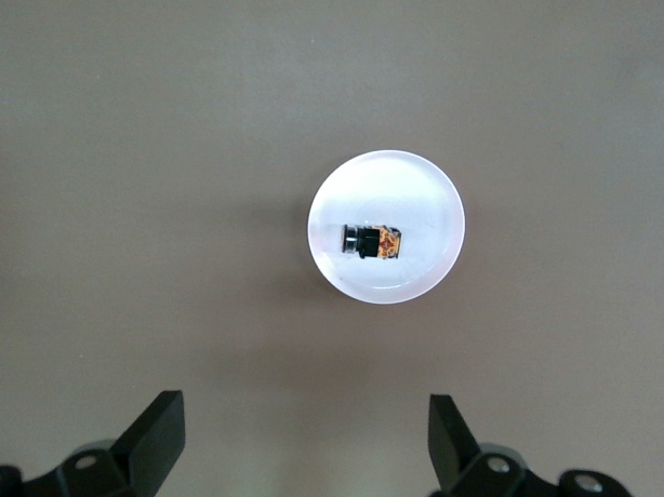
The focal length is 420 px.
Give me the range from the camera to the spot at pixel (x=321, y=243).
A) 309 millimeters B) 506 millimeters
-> B
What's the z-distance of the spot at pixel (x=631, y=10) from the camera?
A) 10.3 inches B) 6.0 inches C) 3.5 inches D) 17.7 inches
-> D
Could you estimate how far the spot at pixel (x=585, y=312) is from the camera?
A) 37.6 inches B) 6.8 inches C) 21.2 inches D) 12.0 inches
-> C
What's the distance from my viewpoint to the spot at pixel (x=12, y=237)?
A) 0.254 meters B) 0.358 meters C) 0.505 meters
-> C
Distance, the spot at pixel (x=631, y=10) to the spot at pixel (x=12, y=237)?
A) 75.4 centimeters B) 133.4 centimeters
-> A
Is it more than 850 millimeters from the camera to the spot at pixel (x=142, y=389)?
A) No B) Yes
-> A
